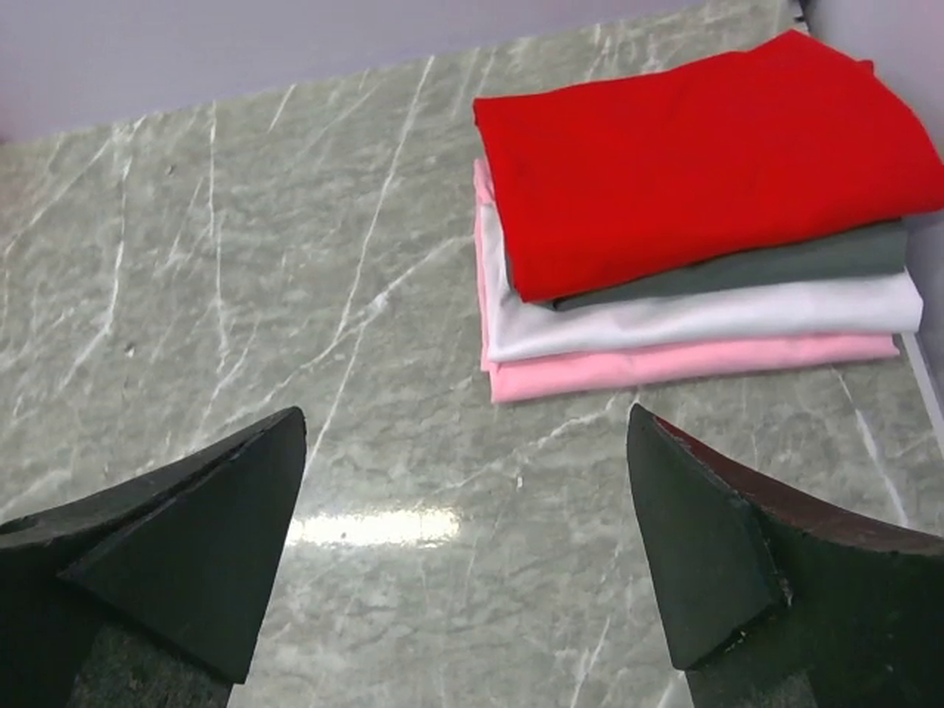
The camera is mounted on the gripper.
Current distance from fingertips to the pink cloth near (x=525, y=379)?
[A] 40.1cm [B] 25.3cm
B
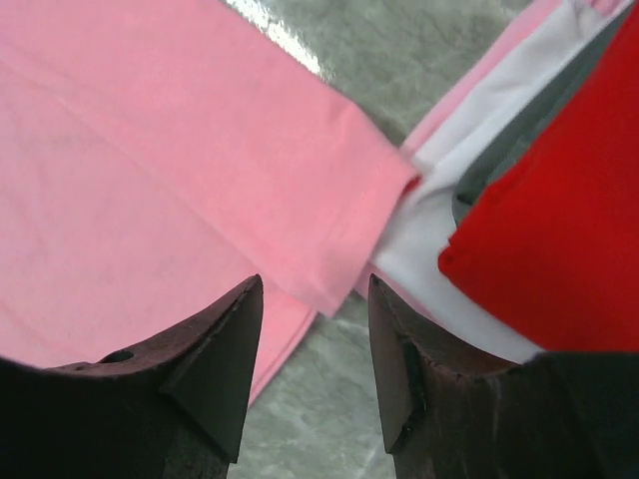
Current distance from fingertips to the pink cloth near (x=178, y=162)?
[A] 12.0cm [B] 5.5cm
A
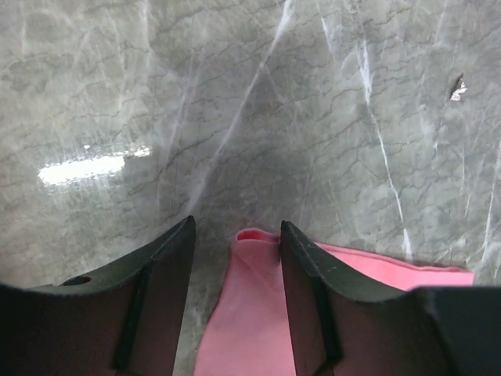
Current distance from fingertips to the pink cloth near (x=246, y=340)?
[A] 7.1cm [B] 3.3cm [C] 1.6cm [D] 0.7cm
A
